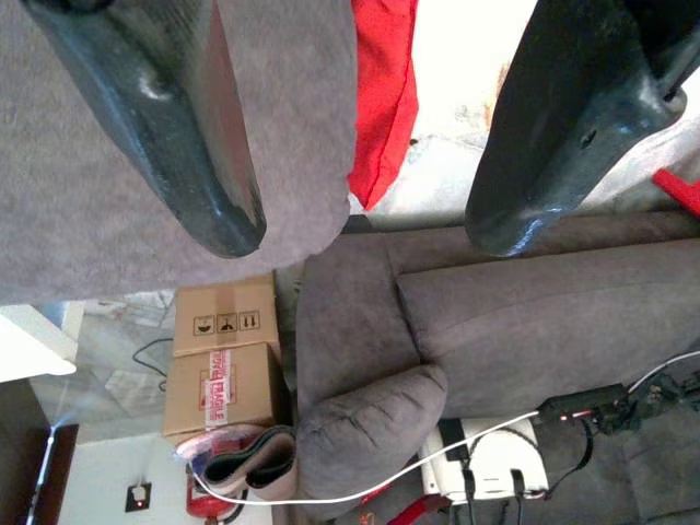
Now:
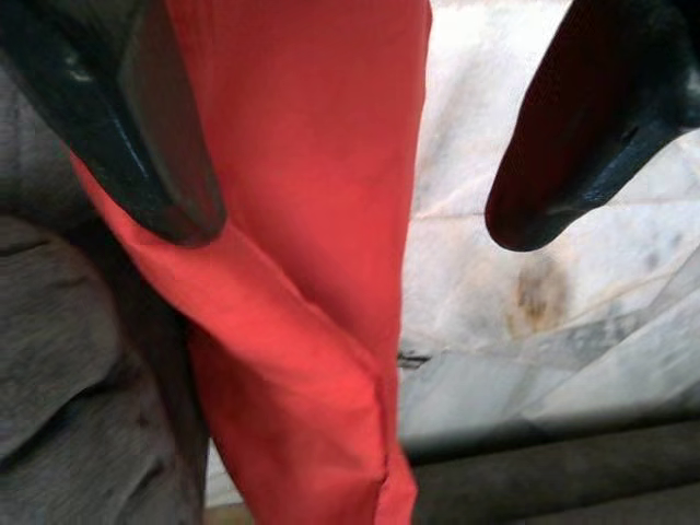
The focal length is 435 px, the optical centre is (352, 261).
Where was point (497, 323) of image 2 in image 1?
[476, 113]
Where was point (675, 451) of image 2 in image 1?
[596, 231]
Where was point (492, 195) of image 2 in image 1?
on the gripper
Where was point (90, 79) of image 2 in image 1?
on the gripper
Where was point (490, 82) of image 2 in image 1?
out of view
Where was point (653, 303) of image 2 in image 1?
hidden
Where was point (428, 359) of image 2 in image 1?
[416, 142]
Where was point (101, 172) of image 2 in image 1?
on the gripper
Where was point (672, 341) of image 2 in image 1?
hidden
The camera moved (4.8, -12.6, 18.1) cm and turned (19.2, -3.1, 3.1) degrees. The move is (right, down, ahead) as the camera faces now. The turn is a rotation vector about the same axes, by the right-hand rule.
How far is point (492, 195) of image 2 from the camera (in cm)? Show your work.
Same point in image 1: it moves with the camera, so can't triangulate
Depth by eye ≈ 10.2 cm
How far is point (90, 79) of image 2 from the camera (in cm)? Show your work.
Same point in image 1: it moves with the camera, so can't triangulate
Depth by eye ≈ 5.2 cm
